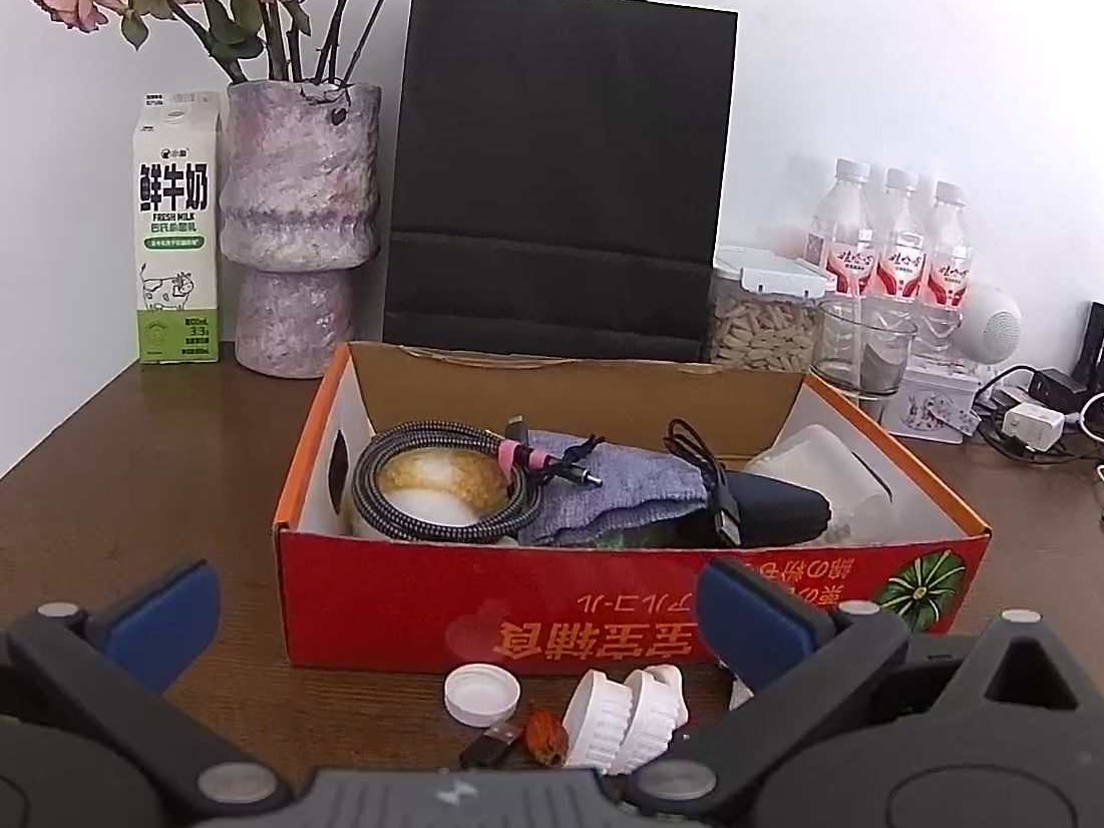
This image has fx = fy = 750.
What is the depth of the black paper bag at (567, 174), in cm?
57.5
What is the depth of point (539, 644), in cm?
29.3
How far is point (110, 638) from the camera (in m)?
0.10
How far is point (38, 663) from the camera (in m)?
0.07
